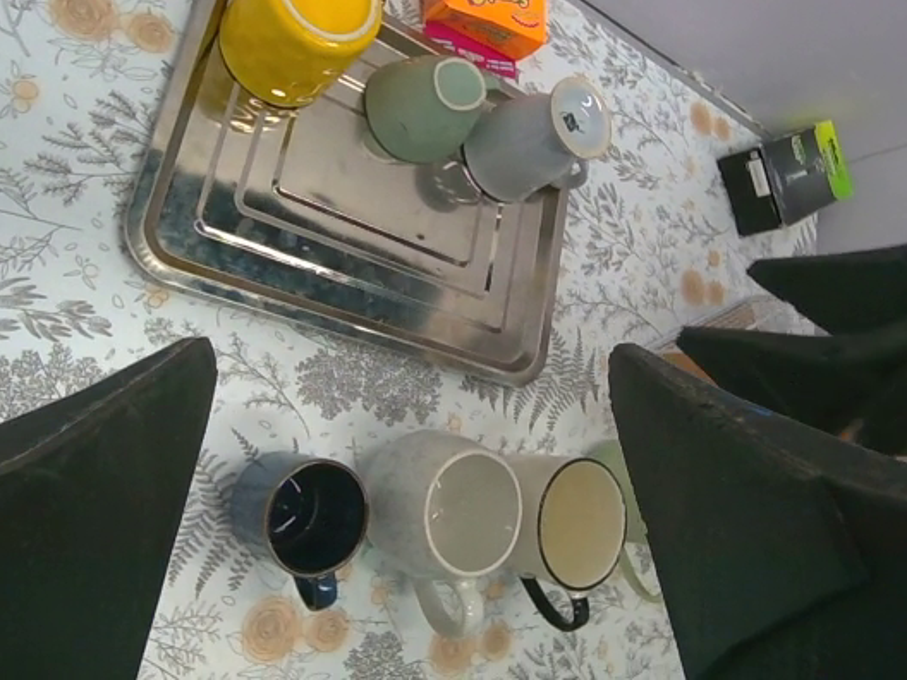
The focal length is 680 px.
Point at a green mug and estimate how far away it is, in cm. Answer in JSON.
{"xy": [423, 100], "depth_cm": 49.1}
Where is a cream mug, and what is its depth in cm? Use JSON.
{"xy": [426, 491], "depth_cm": 40.5}
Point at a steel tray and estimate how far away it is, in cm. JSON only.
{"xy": [267, 208], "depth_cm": 46.8}
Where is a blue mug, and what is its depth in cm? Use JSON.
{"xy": [298, 503], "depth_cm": 42.7}
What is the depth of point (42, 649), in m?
0.08
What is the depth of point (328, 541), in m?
0.40
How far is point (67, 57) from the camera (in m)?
0.41
